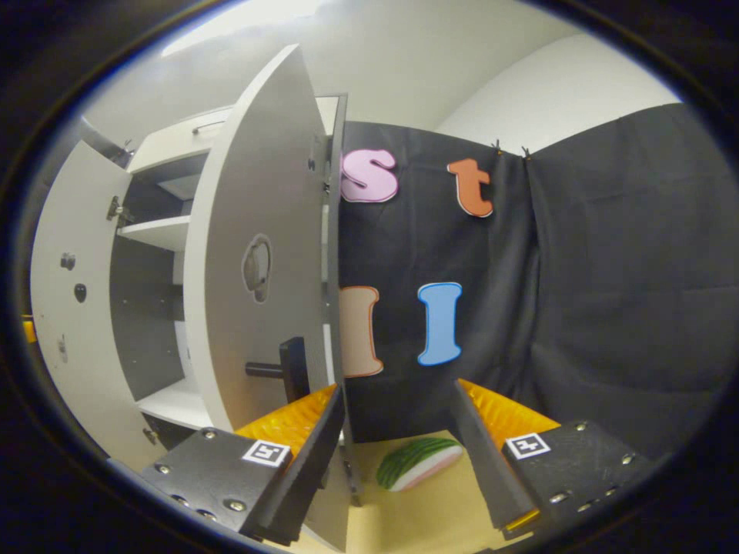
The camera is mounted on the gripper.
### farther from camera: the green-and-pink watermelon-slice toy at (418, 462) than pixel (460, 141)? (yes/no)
No

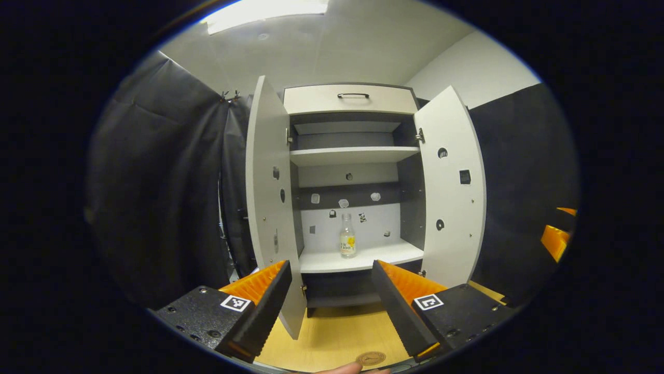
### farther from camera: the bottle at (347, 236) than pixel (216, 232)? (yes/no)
No

